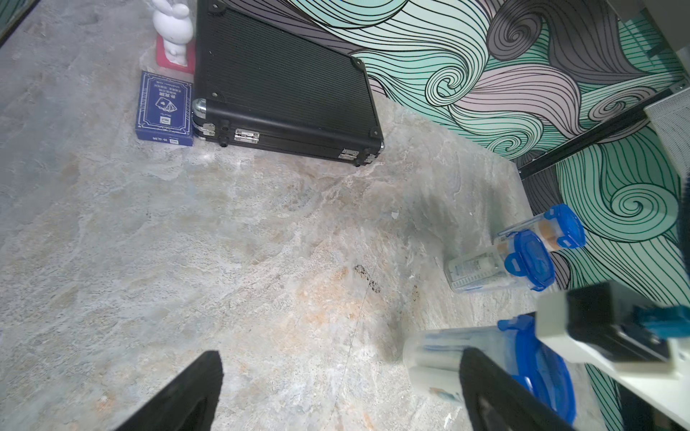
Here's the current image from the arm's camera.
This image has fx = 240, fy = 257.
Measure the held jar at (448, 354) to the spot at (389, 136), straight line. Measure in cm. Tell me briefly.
Roughly 41.7 cm in a straight line.

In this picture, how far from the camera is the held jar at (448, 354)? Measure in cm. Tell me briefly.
Depth: 27.1 cm.

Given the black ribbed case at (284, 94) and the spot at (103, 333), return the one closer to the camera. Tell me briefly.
The nearer one is the spot at (103, 333).

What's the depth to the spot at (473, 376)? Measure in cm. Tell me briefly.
Somewhere near 8.4 cm.

